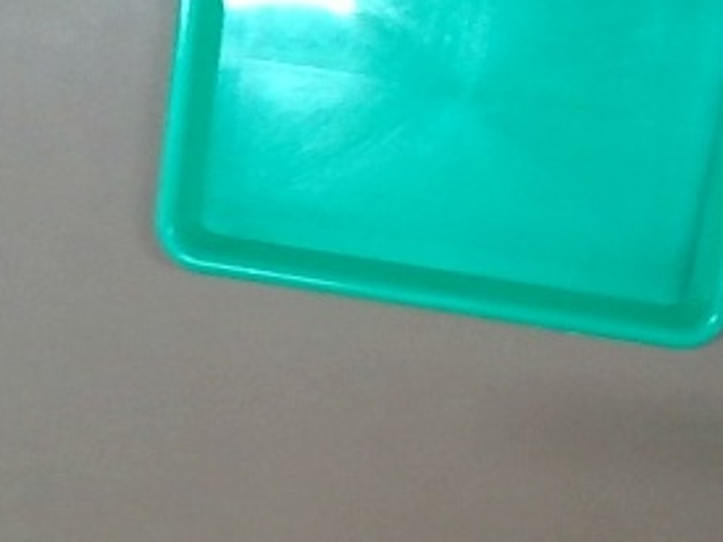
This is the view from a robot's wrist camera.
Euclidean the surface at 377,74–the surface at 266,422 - 22.4 centimeters.
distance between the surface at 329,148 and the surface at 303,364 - 13.3 centimeters.
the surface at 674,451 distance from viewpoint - 61.8 centimeters.
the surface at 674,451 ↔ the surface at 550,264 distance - 14.0 centimeters.
